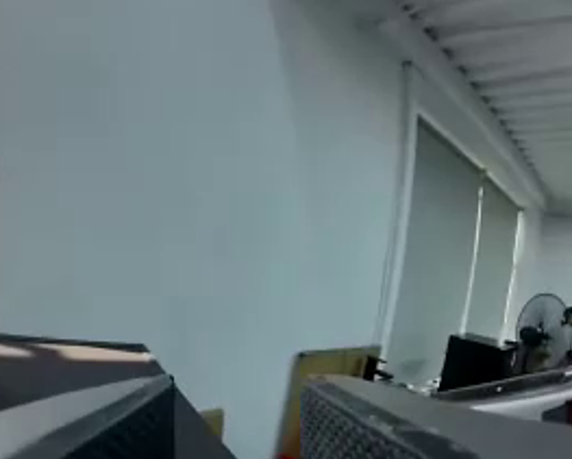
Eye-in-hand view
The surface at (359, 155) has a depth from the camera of 1.6 m.
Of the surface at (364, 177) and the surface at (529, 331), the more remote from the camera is the surface at (529, 331).
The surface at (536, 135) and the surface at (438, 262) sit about 1.7 m from each other.
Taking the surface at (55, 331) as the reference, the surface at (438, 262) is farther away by 1.8 m.
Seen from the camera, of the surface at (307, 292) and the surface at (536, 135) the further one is the surface at (536, 135).
